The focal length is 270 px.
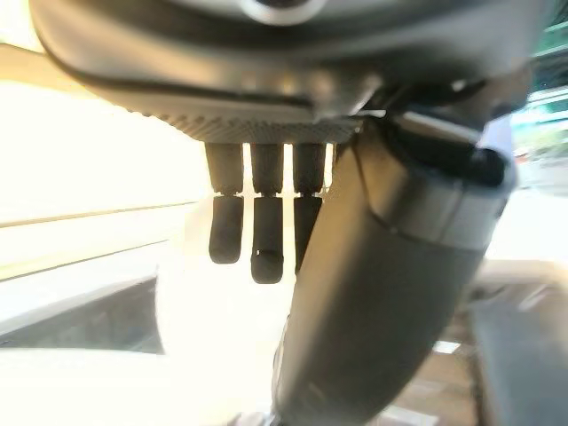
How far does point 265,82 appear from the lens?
1.93 inches

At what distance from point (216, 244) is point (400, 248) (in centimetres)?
8.6

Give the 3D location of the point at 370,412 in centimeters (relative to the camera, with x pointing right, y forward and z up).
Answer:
(2.2, 8.2, -5.5)

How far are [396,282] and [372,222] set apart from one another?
1.5 cm

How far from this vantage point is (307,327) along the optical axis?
7.2 cm

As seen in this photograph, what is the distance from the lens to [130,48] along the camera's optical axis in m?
0.044

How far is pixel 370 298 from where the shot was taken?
6.1 centimetres

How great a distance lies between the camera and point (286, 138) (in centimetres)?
8.0

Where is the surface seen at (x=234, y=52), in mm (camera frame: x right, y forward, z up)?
(-10, 43, 28)

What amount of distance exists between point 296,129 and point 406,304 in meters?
0.051

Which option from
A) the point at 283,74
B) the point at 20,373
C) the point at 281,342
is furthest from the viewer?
the point at 20,373

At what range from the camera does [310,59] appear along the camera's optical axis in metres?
0.044

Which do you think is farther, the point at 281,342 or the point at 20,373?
the point at 20,373

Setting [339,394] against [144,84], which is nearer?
[144,84]

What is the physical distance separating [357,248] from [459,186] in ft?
0.071

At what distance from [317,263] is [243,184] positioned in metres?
0.068

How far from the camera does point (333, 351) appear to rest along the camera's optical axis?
0.071 meters

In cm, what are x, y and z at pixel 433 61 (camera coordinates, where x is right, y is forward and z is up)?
(2.2, 4.3, 2.7)

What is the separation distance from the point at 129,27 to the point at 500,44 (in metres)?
0.057

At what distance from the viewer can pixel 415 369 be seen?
2.82 inches

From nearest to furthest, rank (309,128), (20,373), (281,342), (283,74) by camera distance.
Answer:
1. (283,74)
2. (309,128)
3. (281,342)
4. (20,373)

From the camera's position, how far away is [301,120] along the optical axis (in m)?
0.061
